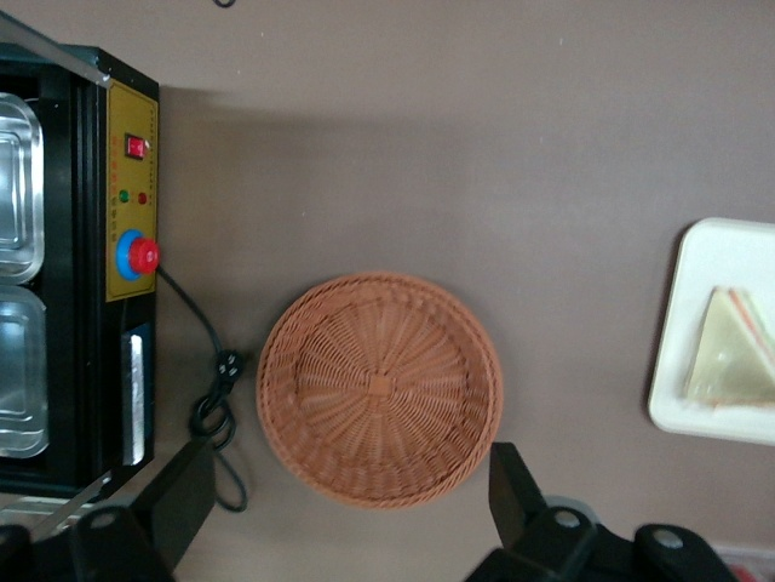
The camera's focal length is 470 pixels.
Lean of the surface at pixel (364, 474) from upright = 42 degrees
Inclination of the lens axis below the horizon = 82 degrees
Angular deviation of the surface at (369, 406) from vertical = 88 degrees
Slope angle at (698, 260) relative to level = 1 degree
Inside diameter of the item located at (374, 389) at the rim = 275 millimetres
